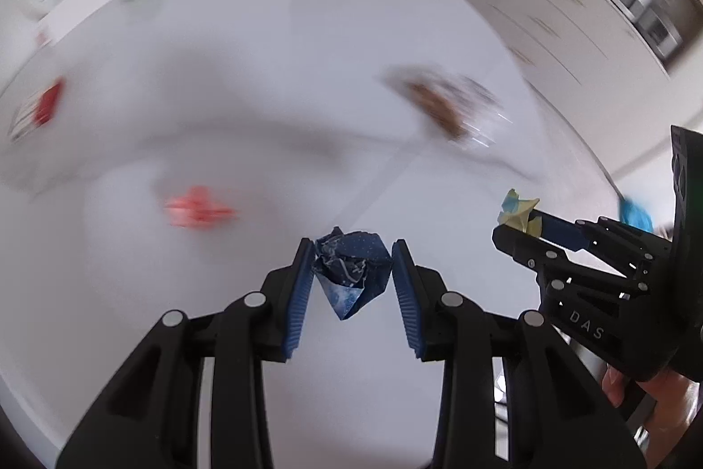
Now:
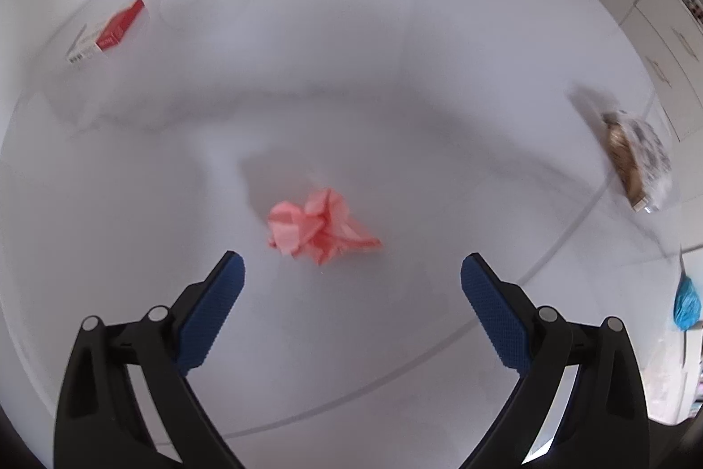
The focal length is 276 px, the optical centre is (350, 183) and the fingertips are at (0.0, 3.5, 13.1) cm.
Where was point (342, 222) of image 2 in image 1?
[211, 202]
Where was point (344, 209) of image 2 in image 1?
[212, 194]
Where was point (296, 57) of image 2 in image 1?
[174, 106]
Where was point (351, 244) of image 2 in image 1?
[218, 213]
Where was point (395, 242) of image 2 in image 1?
[249, 210]
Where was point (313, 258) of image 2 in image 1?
[195, 226]
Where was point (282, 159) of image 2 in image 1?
[174, 176]
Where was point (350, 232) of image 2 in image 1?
[216, 206]
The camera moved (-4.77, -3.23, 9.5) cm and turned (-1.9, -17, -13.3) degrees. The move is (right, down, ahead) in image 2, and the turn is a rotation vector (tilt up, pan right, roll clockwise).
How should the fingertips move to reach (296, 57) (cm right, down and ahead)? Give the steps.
In image 1: (174, 106)
Lens distortion: too large to triangulate
Depth ≈ 19.3 cm
Right of the camera ≈ -4.2 cm
Down from the camera ≈ -9.6 cm
Offset = (right, down, depth) − fingertips = (-4.2, -9.6, 19.3) − (0.0, 3.5, 13.1) = (-4.2, -13.1, 6.2) cm
Would closing now pinch that exact spot? no
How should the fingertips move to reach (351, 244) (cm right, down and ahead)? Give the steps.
In image 1: (218, 213)
Lens distortion: small
Without the rotation = (218, 213) rotated by (1.9, 17, 13.3) degrees = (306, 182)
Shift in y = 182 − 244 = -62 px
Pixels from centre = 182 − 183 = -1 px
Depth = (focal length × move down − pixels from centre × move ahead) / shift = (276 × (-3.23) − (-1) × 9.5) / (-62) = (-891.48 − (-9.5)) / (-62) = -881.98 / (-62) = 14.2 cm
Right of the camera = (x − centre x) × depth / focal length = (351 − 350) × 14.2 / 276 = 0.1 cm
Down from the camera = (y − centre y) × depth / focal length = (244 − 183) × 14.2 / 276 = 3.1 cm
Offset = (right, down, depth) − fingertips = (0.1, 3.1, 14.2) − (0.0, 3.5, 13.1) = (0.1, -0.4, 1.1) cm
Would closing now pinch that exact spot? maybe
